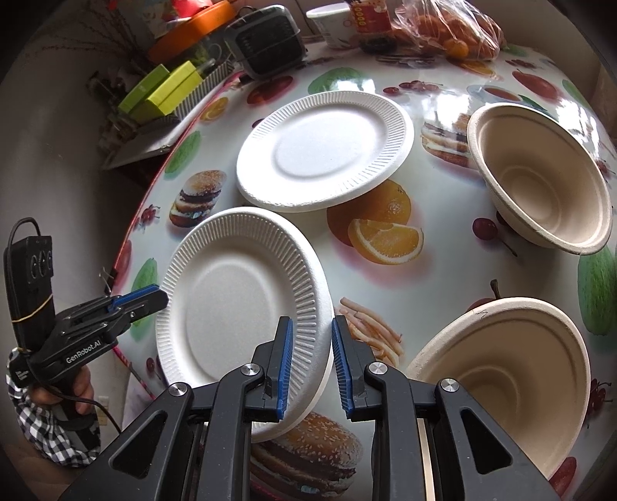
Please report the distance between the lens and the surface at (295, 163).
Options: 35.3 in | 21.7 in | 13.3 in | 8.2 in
8.2 in
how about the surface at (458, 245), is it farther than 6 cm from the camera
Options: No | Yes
Yes
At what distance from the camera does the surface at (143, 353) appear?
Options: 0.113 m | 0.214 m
0.214 m
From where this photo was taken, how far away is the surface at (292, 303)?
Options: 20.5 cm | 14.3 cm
14.3 cm
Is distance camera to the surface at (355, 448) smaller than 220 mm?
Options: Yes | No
Yes
